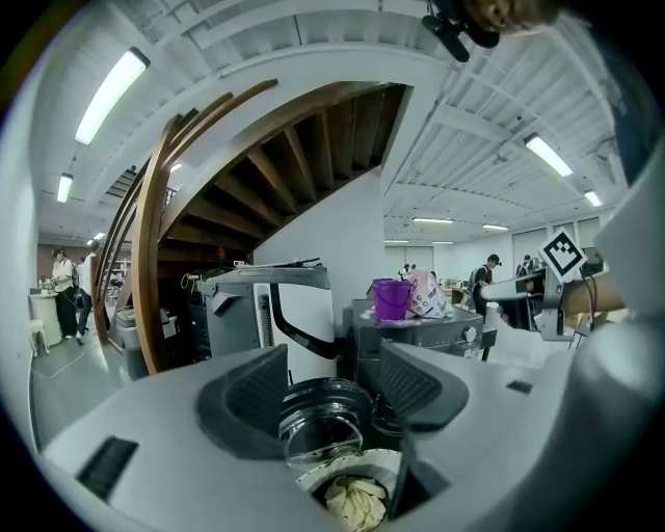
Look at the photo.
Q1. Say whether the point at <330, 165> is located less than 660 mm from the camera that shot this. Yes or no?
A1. no

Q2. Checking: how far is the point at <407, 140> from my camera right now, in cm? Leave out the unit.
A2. 123.8

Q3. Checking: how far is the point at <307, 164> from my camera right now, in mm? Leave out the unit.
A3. 1307

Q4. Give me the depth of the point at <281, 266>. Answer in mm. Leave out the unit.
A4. 804

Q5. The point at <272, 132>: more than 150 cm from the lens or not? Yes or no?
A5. no

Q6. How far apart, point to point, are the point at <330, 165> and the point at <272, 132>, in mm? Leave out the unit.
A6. 809

